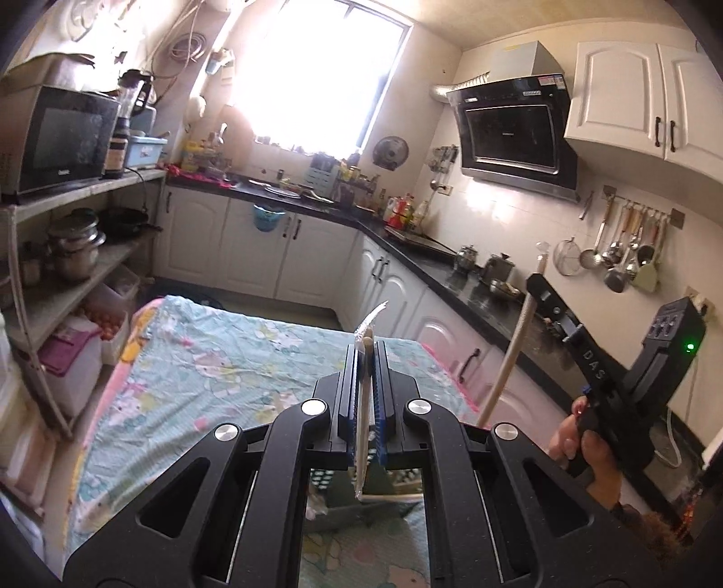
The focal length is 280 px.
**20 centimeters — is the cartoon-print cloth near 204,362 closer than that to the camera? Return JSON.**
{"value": false}

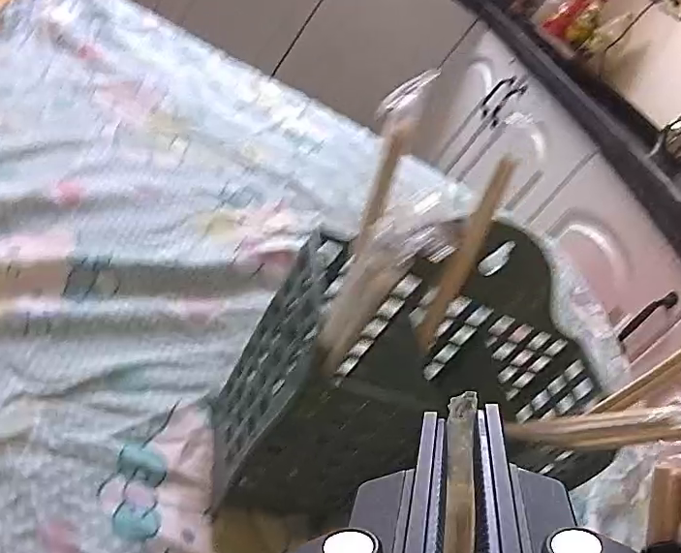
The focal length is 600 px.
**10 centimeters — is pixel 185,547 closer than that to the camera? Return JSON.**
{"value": false}

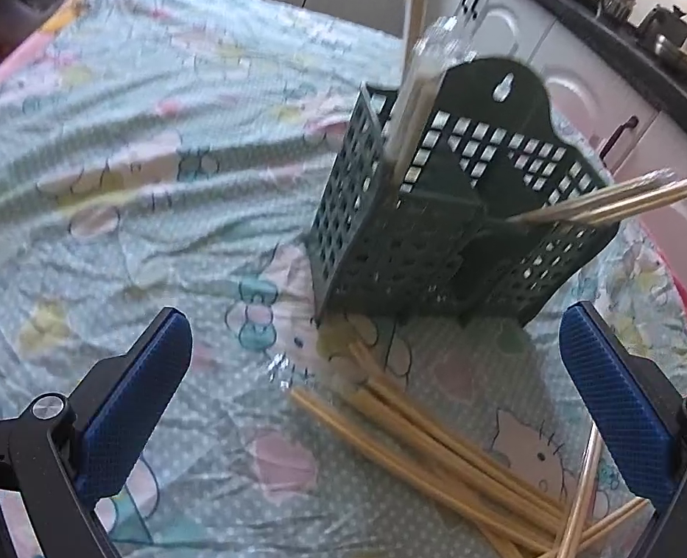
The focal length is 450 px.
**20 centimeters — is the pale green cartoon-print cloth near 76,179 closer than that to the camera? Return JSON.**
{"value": false}

